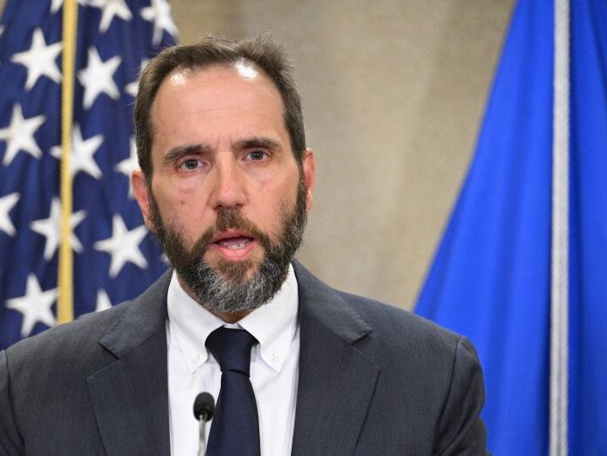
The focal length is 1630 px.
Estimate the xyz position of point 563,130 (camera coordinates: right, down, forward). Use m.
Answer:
(0.80, -0.30, 4.99)

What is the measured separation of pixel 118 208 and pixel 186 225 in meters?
1.92

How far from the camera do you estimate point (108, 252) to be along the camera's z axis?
5171 mm

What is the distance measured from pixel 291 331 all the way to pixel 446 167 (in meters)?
2.51

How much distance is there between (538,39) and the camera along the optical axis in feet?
16.9

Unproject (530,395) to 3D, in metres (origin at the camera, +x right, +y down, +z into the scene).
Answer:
(0.68, 0.50, 4.86)

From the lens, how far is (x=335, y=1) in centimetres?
608

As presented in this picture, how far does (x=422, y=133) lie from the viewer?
237 inches

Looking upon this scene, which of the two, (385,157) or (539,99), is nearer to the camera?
(539,99)

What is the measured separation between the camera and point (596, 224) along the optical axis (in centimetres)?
486

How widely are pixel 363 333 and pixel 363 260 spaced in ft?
7.99

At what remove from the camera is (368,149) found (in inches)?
237

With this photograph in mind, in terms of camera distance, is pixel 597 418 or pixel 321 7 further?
pixel 321 7

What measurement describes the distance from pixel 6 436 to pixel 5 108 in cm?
194

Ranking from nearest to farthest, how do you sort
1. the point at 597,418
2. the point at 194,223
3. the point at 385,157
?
the point at 194,223, the point at 597,418, the point at 385,157

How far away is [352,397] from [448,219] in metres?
2.41

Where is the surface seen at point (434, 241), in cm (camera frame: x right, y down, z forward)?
(48, 5, 604)

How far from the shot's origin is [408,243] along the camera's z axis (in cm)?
604

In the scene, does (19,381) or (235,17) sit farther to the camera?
(235,17)

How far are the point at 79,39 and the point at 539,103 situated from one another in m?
1.50

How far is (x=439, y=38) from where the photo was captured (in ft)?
19.9

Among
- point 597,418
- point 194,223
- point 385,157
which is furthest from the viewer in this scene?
point 385,157

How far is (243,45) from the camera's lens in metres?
3.66
